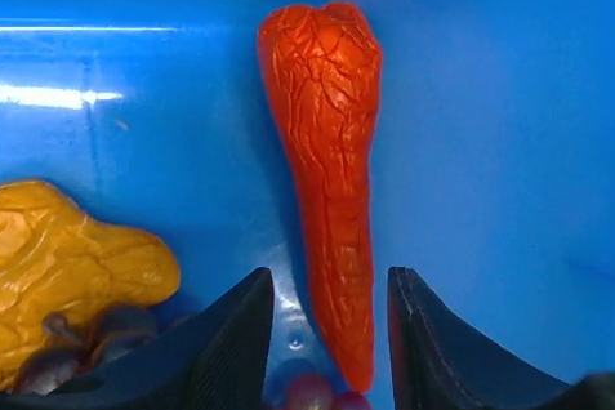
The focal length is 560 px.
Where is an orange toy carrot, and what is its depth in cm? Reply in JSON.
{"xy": [319, 53], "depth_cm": 16.9}
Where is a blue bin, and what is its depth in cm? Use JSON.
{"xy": [31, 21], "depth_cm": 16.8}
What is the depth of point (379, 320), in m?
0.211
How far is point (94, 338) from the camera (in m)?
0.160
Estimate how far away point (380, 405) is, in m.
0.218
